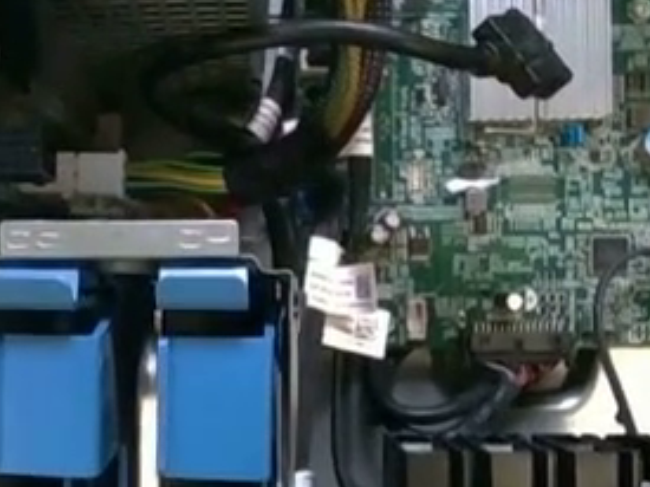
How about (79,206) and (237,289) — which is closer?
(237,289)

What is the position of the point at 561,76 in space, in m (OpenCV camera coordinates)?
(0.059, -0.042, 0.250)

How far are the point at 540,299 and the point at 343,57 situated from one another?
0.394ft

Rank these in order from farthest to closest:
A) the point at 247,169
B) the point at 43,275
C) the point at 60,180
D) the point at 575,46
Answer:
the point at 575,46 → the point at 247,169 → the point at 60,180 → the point at 43,275

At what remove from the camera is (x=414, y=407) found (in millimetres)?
298

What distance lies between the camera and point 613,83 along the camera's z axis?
319mm

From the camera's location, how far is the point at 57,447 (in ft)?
0.540

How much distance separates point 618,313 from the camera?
0.316 meters

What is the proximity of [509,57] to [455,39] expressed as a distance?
80mm

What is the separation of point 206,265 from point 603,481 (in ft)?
0.406

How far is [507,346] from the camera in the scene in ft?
1.014

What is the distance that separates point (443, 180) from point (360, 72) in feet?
0.278

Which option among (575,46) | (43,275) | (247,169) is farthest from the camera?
(575,46)

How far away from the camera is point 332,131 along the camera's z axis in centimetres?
24.0

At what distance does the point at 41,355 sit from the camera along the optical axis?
0.542ft

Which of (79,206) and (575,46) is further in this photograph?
(575,46)

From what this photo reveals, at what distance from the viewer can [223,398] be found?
0.552ft

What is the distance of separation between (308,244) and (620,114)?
4.95 inches

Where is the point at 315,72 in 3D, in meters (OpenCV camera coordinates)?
(-0.004, -0.054, 0.302)

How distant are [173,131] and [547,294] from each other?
0.132 m

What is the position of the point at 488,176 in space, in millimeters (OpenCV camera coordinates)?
(52, -22, 314)

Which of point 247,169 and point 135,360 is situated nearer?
point 135,360

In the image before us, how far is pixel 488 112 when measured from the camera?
30.9cm
